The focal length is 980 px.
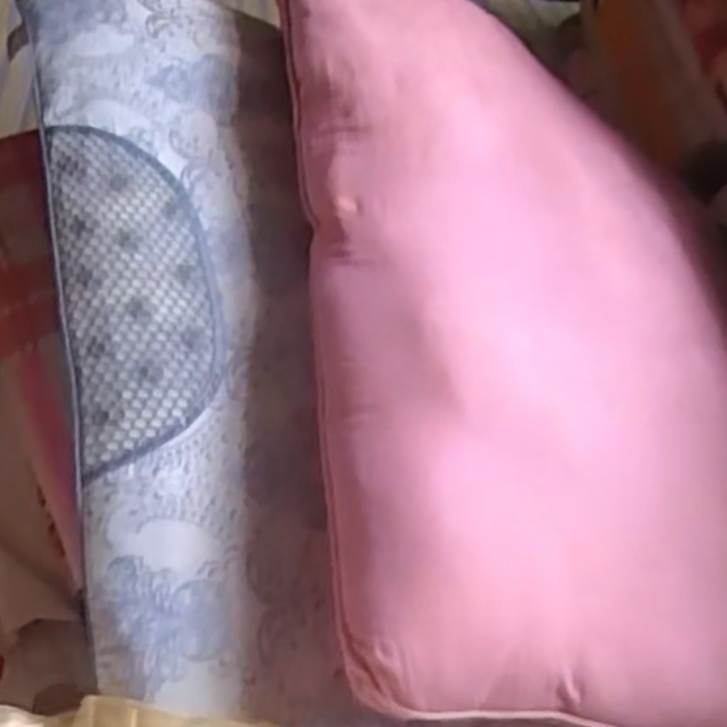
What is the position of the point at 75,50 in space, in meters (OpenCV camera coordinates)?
(-0.208, -0.227, 0.680)

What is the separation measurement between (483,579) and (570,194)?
0.287 m

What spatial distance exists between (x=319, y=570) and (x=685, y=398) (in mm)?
247

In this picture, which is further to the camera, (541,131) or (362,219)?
(541,131)

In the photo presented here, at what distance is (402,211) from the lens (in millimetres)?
627

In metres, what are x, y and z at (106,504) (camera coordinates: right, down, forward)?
(-0.146, 0.080, 0.544)

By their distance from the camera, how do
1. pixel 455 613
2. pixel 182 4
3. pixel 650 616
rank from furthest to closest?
pixel 182 4 → pixel 650 616 → pixel 455 613

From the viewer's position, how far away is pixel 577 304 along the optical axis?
1.985 feet

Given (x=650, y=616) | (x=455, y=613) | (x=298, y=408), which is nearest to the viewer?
(x=455, y=613)

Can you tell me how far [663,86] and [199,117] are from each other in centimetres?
45.4

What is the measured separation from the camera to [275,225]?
66.1 cm

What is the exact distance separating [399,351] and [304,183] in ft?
0.504

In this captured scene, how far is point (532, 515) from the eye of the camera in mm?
530

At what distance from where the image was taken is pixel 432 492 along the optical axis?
516 mm

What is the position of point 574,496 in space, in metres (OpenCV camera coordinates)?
(0.110, 0.070, 0.548)

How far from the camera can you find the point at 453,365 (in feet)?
1.821

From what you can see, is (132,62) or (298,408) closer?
(298,408)

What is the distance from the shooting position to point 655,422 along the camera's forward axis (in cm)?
60.4

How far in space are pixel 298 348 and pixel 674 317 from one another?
0.776 ft

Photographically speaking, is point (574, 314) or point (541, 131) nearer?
point (574, 314)

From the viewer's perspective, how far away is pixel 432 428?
53.5cm

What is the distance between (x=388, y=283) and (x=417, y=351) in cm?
5.5

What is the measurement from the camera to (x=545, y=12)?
122.5cm
